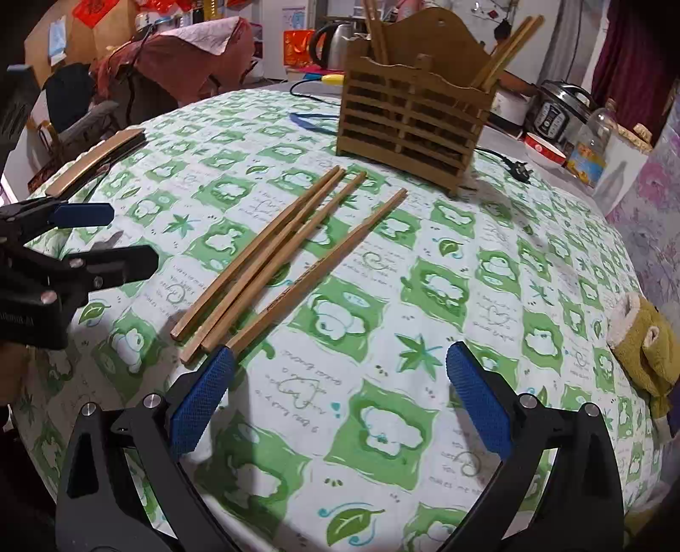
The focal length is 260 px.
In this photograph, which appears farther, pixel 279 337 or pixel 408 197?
pixel 408 197

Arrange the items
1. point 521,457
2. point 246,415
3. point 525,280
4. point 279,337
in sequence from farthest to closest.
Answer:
point 525,280, point 279,337, point 246,415, point 521,457

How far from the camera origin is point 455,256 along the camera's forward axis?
7.32 inches

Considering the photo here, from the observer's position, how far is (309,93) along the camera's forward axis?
1.646 feet

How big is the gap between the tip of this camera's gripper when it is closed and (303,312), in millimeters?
29

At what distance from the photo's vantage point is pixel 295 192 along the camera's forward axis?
0.698ft

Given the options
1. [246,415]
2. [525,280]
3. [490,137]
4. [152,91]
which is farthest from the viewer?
[152,91]

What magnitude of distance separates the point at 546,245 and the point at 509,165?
0.641ft

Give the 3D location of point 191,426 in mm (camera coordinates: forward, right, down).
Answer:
(65, -49, 51)

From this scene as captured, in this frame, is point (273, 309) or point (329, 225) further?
point (329, 225)

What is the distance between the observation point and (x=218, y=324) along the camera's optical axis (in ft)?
0.413

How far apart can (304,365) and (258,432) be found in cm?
4.1

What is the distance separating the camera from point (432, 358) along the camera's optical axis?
131 mm

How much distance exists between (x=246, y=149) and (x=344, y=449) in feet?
0.946

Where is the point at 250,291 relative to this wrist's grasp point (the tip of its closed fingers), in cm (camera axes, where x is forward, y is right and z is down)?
(1.4, -5.3, -2.5)

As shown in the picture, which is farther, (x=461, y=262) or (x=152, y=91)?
(x=152, y=91)

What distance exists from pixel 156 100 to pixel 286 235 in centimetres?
178.8

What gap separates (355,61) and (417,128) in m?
0.092

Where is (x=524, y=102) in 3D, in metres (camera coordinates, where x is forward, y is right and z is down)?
(0.528, 0.567, -0.523)

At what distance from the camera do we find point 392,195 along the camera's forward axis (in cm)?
23.1

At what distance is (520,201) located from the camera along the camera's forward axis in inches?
10.89

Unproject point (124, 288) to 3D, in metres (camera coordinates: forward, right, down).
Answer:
(0.128, -0.142, 0.011)

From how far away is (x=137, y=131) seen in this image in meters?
0.249

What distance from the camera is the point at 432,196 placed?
24.1 centimetres

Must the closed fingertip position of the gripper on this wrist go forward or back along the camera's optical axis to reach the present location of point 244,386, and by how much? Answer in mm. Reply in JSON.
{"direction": "back", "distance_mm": 19}

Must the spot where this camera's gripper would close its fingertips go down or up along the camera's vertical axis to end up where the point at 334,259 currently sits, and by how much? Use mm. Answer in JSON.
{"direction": "up", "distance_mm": 44}

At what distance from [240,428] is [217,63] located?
6.538 feet
